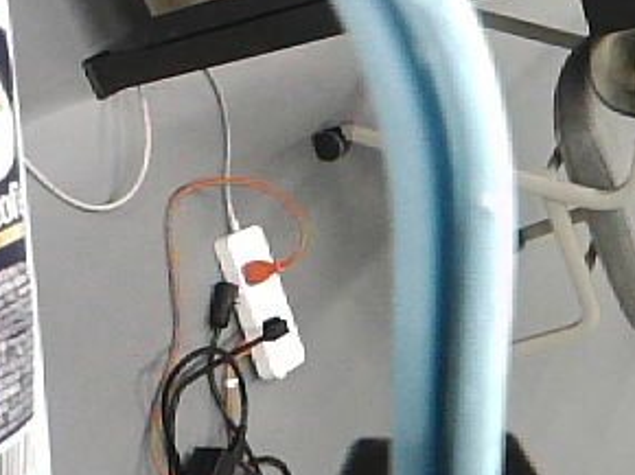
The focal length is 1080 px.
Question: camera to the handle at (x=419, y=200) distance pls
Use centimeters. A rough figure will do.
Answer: around 8 centimeters

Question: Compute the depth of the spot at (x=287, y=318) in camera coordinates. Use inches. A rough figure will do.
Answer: around 64 inches

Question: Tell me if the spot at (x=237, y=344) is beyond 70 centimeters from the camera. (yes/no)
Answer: yes

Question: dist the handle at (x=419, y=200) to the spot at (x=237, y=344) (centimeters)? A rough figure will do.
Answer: around 149 centimeters

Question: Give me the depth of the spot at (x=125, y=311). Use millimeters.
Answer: around 1409 millimeters

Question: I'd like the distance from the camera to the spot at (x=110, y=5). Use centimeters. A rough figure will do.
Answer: around 144 centimeters

